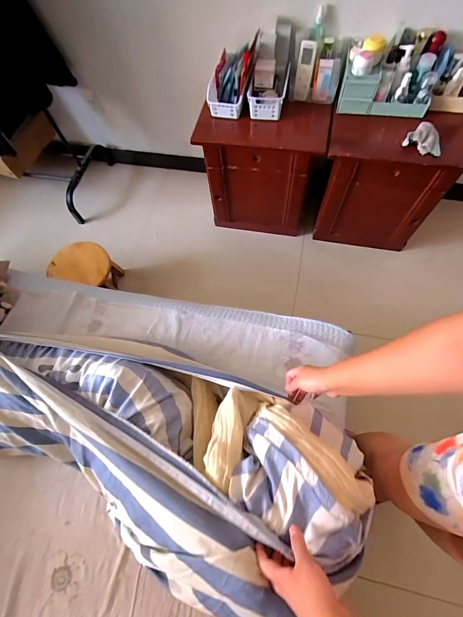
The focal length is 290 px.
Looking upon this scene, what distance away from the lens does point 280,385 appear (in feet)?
2.548

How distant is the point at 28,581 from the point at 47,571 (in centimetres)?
3.8

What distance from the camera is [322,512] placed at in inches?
17.05

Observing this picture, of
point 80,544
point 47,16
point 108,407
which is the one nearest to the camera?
point 108,407

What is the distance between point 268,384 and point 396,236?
87.5 cm

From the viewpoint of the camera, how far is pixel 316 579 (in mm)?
350

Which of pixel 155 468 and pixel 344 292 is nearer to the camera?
pixel 155 468

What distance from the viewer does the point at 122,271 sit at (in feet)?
4.420

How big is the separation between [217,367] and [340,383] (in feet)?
1.244

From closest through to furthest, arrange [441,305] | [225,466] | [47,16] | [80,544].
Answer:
[225,466]
[80,544]
[47,16]
[441,305]

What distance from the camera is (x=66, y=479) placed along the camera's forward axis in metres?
0.687

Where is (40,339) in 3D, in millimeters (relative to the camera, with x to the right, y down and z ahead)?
(-455, 75, 698)

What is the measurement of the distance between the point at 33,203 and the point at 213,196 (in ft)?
3.203

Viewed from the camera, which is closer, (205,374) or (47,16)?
(205,374)

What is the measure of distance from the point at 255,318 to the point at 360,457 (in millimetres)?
429

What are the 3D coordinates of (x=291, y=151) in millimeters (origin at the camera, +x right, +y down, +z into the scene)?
(198, -521, 972)

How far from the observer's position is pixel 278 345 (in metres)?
0.803

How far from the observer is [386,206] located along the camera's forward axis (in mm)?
1091

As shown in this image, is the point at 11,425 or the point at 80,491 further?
the point at 80,491

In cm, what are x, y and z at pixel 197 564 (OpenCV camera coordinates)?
(-5.0, 38.0, 43.5)

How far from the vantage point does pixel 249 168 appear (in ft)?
3.571

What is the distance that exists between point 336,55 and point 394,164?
0.399 metres

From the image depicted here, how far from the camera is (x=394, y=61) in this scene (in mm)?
886
